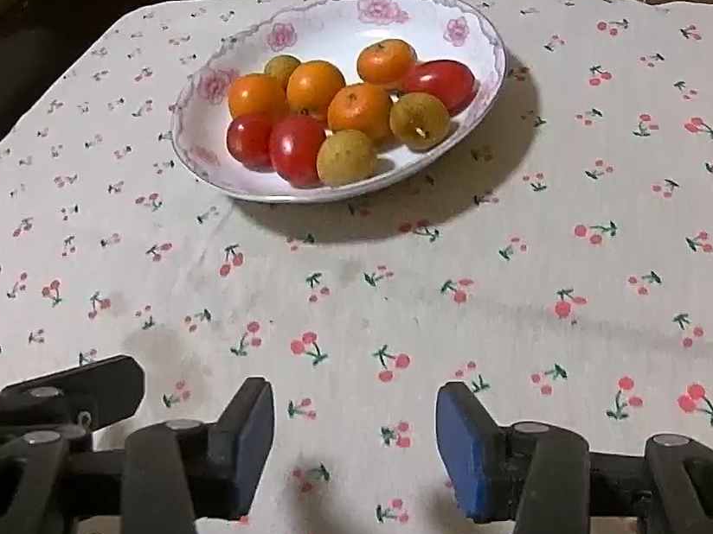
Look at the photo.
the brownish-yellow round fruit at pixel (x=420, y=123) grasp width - 2.9 cm
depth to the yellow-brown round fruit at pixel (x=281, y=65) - 37.2 cm
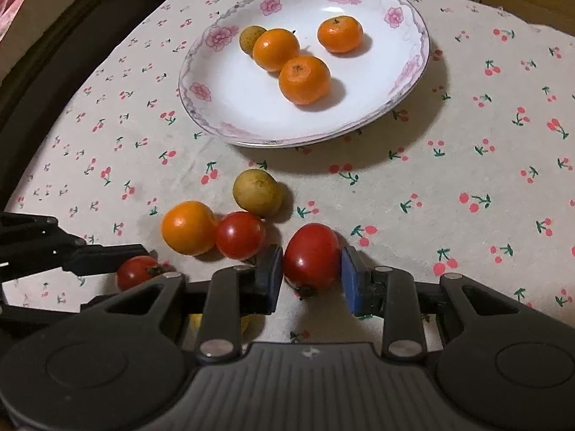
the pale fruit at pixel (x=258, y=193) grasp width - 3.1 cm
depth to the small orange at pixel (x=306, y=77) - 19.9 cm
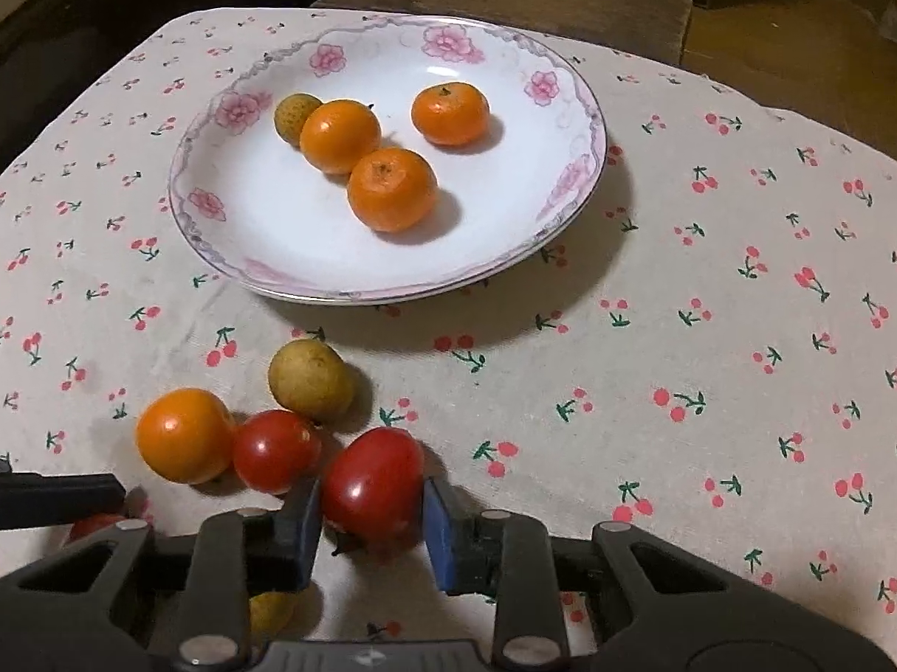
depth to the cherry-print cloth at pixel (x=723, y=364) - 17.3 cm
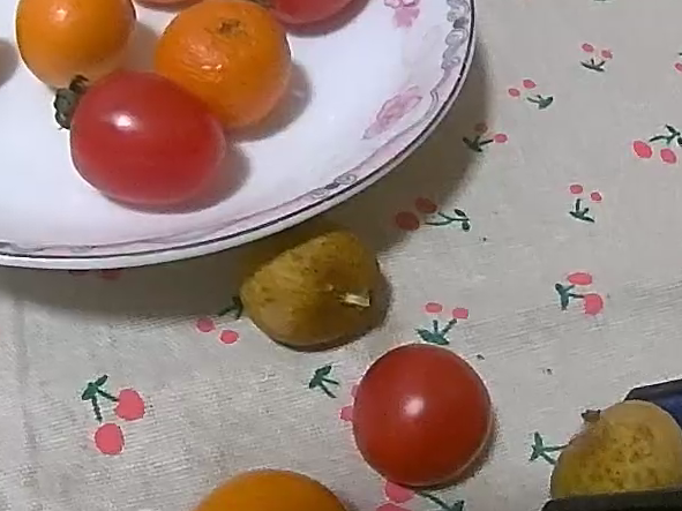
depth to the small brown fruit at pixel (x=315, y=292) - 18.2 cm
